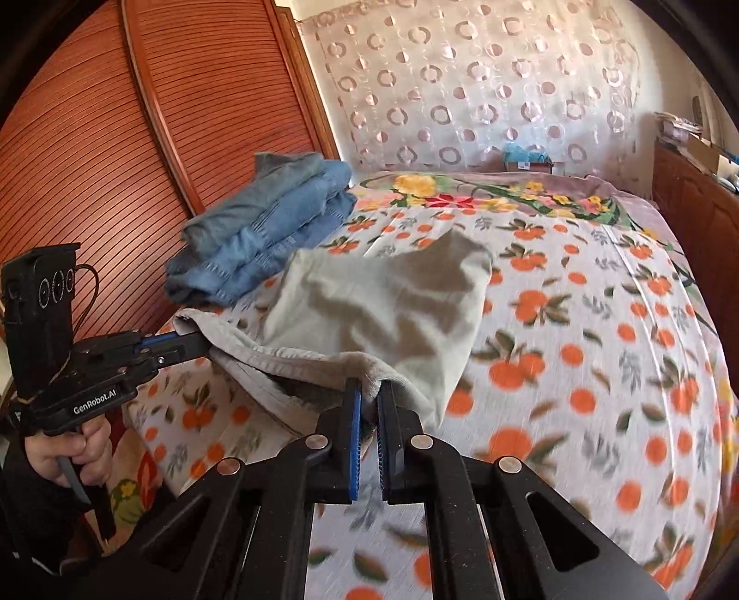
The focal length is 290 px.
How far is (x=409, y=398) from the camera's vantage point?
0.137 metres

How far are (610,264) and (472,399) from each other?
0.767 feet

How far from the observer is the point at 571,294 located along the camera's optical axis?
220 mm

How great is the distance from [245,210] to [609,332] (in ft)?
1.327

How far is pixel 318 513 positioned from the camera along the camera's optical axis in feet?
0.481

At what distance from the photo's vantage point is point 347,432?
85 mm

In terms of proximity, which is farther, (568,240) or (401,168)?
(401,168)

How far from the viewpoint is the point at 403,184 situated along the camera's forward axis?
3.915ft

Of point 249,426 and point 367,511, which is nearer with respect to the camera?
point 367,511

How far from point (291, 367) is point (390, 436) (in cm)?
9.5

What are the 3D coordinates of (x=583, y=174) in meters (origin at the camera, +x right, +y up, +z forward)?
(1.457, 0.945, 1.340)

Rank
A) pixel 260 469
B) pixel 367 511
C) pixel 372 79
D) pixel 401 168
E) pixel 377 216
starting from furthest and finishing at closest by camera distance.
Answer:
pixel 401 168
pixel 372 79
pixel 377 216
pixel 367 511
pixel 260 469

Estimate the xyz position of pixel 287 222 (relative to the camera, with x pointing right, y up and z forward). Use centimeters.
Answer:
(-10.7, 12.3, 36.2)

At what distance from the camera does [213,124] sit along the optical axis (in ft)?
2.335

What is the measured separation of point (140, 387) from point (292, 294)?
0.826 feet

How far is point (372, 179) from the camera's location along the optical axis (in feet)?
4.361

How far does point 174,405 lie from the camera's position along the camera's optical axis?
0.244m

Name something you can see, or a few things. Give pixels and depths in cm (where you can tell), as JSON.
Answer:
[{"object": "wooden headboard", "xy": [116, 153]}, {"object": "floral blanket", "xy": [485, 194], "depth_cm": 101.0}, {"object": "bed", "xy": [601, 369], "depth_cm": 15.9}]
